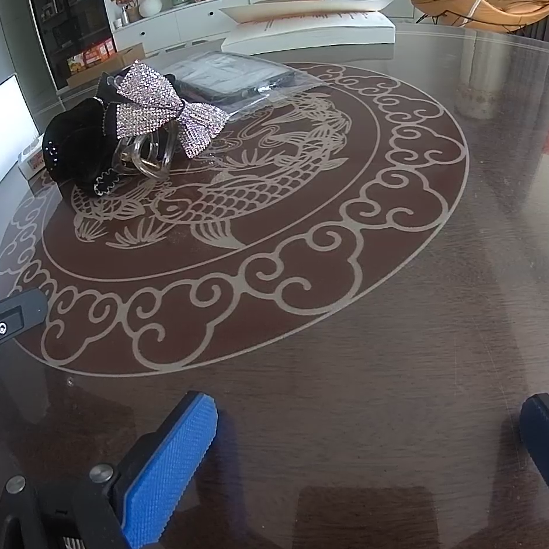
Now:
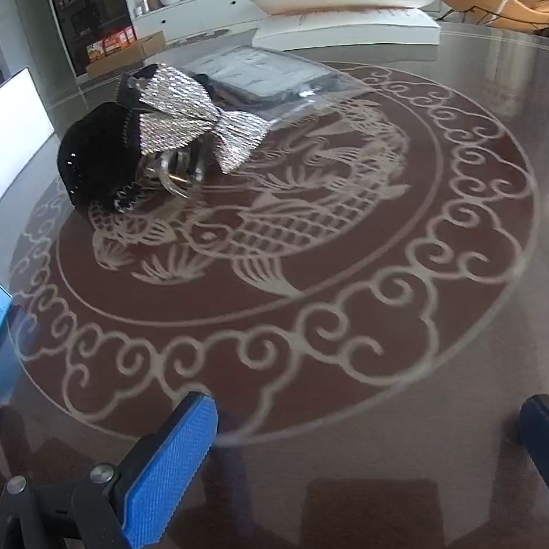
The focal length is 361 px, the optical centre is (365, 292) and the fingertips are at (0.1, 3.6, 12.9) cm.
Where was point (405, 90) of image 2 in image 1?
[355, 83]
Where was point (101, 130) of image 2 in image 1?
[81, 125]
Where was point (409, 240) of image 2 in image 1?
[343, 201]
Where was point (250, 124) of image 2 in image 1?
[211, 115]
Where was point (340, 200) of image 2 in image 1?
[286, 173]
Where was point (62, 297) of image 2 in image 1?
[44, 269]
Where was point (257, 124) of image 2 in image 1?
[218, 115]
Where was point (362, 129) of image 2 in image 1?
[311, 116]
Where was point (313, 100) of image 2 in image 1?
[269, 94]
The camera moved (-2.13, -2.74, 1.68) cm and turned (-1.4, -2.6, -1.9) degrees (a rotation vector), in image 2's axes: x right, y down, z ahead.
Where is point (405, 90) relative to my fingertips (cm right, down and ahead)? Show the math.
In image 1: (355, 83)
Lens distortion: too large to triangulate
Depth ≈ 25.2 cm
Right of the camera ≈ 3.1 cm
Down from the camera ≈ -16.0 cm
From the fingertips = (right, down, depth) − fingertips = (3.1, -16.0, 25.2) − (0.1, 3.6, 12.9) = (3.0, -19.6, 12.3) cm
Would the fingertips close on that exact spot? no
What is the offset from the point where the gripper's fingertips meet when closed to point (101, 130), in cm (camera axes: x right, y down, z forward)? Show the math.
In image 1: (81, 125)
Lens distortion: too large to triangulate
Depth ≈ 16.9 cm
Right of the camera ≈ -17.1 cm
Down from the camera ≈ -10.5 cm
From the fingertips = (right, down, depth) − fingertips = (-17.1, -10.5, 16.9) − (0.1, 3.6, 12.9) = (-17.2, -14.1, 4.0) cm
Would the fingertips close on that exact spot? no
